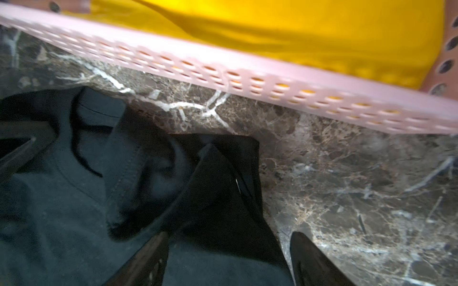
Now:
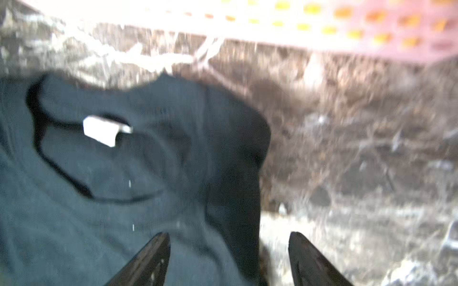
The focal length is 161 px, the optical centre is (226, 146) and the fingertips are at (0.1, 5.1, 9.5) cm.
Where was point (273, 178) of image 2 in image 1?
[264, 213]
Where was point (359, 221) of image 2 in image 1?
[335, 256]
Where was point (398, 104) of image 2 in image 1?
[370, 161]
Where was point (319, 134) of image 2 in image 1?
[305, 180]
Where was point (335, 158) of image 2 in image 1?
[317, 201]
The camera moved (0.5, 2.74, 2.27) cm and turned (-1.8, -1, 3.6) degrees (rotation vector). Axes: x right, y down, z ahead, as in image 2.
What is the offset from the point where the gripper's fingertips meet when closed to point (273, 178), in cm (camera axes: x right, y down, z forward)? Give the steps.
Same point in image 1: (264, 213)
Lens distortion: small, but non-square pixels can throw off triangulation
Depth ~ 12.7 cm
Right of the camera ~ 3.7 cm
Down from the camera ~ 2.3 cm
From the fingertips = (right, down, depth) - fingertips = (3.7, 2.3, 12.7) - (0.1, 5.1, 9.5) = (3.6, -2.8, 3.2) cm
Between the fingers? no
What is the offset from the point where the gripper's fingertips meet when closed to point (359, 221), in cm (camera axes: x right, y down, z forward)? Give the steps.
Same point in image 1: (335, 256)
Lens distortion: small, but non-square pixels can throw off triangulation
Depth ~ 12.1 cm
Right of the camera ~ 10.1 cm
Down from the camera ~ 5.3 cm
From the fingertips = (right, down, depth) - fingertips = (10.1, 5.3, 12.1) - (0.1, 5.1, 9.5) = (10.0, 0.2, 2.6) cm
Between the fingers? no
